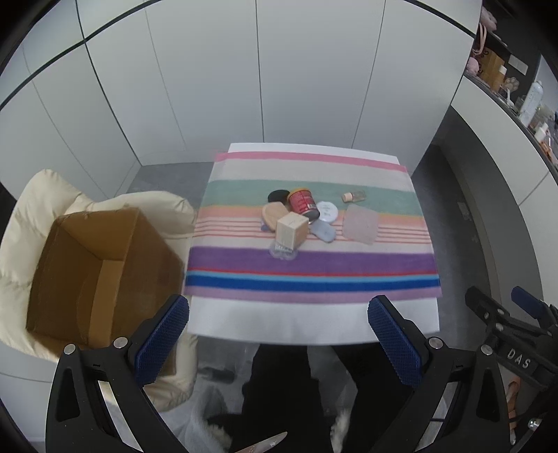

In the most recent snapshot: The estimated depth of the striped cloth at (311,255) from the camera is 44.3 centimetres.
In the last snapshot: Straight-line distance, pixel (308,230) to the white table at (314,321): 19.5 centimetres.
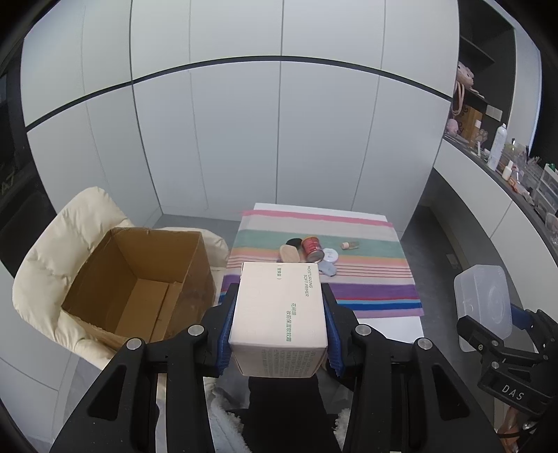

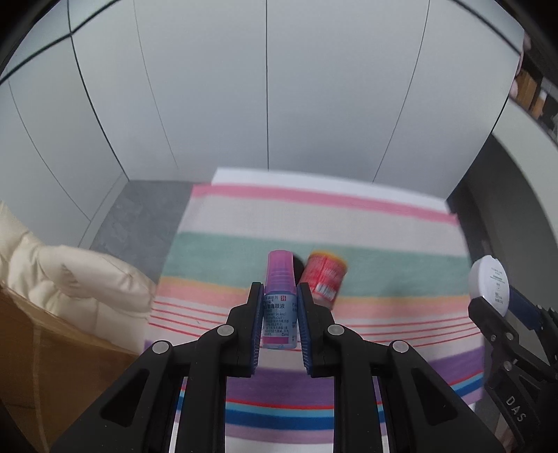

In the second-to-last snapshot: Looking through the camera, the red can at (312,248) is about 61.1 centimetres away.
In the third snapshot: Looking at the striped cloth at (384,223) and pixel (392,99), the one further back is pixel (392,99).
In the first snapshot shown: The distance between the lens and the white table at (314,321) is 38.0 centimetres.
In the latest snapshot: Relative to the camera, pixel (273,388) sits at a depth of 22.4 centimetres.
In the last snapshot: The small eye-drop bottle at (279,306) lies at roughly 11.2 centimetres from the camera.
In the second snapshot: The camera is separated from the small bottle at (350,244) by 69.4 centimetres.
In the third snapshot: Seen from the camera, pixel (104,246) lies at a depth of 83.7 centimetres.
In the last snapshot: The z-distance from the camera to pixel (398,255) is 32.8 centimetres.
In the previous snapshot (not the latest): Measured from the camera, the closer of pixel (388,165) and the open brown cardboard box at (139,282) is the open brown cardboard box at (139,282).
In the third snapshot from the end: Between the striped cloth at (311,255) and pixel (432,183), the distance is 129.7 centimetres.
